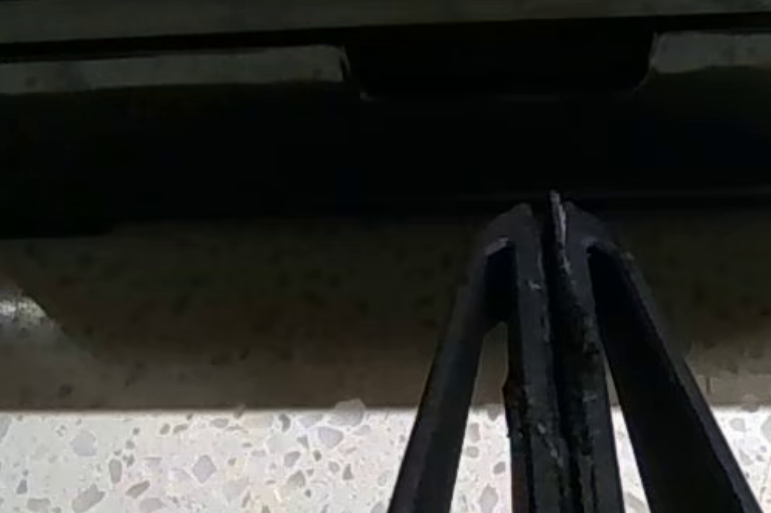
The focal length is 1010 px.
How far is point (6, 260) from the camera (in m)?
0.197
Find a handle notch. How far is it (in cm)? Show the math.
Position in the image: (498, 57)
Opposite edges: (349, 66), (650, 56)
Apparent size = sqrt((650 - 349)^2 + (66 - 56)^2) = 301 px
True size: about 4.5 cm
Distance = focal length * true size / apparent size = 1010 * 4.5 / 301 = 15.1 cm
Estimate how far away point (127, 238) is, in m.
0.197
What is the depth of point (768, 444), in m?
0.168
